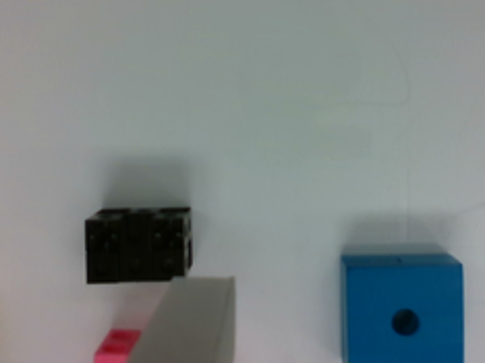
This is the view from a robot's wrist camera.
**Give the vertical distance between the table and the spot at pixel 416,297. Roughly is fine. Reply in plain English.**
It's 28 millimetres up.

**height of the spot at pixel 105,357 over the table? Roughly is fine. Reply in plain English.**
Its height is 38 millimetres.

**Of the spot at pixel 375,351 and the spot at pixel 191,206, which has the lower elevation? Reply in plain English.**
It's the spot at pixel 191,206.

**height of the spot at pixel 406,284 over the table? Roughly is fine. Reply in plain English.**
Its height is 28 millimetres.

